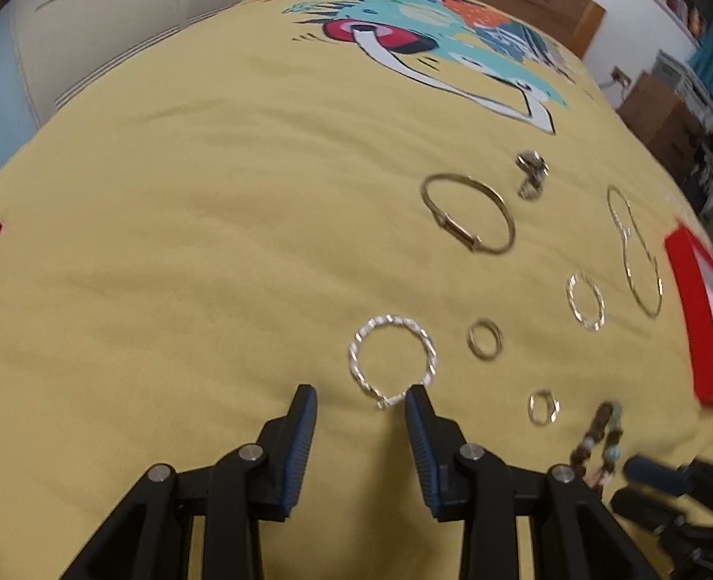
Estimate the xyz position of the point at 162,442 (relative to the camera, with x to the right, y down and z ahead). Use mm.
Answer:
(-81, 61, 100)

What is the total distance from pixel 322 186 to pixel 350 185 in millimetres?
17

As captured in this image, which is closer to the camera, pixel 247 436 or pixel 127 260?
pixel 247 436

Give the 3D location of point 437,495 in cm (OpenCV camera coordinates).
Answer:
(2.0, 5.1, 6.4)

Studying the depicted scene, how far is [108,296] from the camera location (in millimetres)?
125

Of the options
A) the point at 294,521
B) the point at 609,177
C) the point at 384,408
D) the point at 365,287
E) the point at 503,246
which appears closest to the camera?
the point at 294,521

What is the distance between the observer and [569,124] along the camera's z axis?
1.050 ft

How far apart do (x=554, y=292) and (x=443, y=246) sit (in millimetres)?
80

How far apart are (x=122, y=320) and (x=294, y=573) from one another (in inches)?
5.42

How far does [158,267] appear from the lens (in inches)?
5.39

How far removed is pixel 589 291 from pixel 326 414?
0.631ft

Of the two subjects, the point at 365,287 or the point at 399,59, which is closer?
the point at 365,287

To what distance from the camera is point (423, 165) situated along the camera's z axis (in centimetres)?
20.2

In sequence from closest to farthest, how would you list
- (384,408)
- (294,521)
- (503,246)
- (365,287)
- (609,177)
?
(294,521), (384,408), (365,287), (503,246), (609,177)

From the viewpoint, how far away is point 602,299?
0.574ft

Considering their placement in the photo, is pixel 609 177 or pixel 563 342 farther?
pixel 609 177

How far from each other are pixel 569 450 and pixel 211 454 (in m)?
0.176

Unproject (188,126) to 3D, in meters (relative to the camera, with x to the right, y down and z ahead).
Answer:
(-0.131, -0.130, 0.197)

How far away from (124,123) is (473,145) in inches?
12.49

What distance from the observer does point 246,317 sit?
13.2 cm

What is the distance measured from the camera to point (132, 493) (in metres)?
0.052

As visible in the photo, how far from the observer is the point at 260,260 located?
0.481 feet

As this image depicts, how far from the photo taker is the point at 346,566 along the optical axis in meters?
0.088
